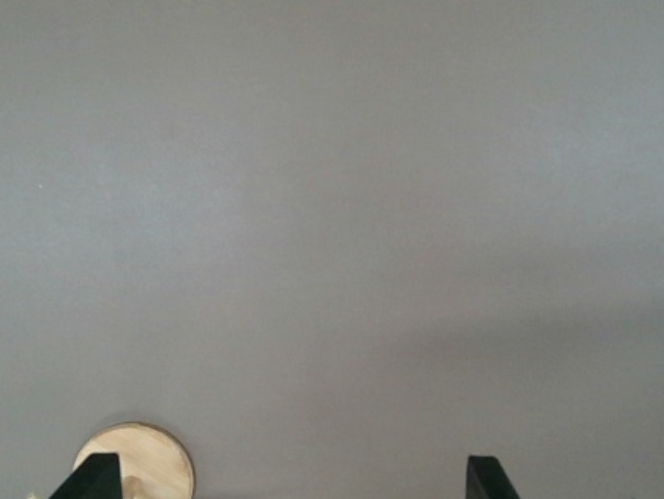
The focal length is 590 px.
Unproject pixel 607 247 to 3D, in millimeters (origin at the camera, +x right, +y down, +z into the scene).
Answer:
(298, -1, 635)

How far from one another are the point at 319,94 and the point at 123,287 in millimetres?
294

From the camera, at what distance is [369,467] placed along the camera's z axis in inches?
25.21

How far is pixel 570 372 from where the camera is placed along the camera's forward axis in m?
0.64

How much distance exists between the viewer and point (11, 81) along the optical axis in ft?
2.04

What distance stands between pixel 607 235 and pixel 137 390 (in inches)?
21.18

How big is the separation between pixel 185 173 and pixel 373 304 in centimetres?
24.4

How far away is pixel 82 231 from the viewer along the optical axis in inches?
24.77

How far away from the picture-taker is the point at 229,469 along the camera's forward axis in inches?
25.20

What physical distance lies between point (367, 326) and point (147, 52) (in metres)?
0.37

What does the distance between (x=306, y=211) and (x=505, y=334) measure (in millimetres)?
253

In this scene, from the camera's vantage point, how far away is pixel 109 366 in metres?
0.64

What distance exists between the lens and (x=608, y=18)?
2.057ft

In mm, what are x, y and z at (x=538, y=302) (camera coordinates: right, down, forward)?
(224, 58, 635)

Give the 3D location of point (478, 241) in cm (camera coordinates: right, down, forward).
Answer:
(15.7, -0.8, 63.3)

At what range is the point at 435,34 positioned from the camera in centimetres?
62.5

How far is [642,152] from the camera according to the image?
0.63 m

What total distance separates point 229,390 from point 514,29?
491mm
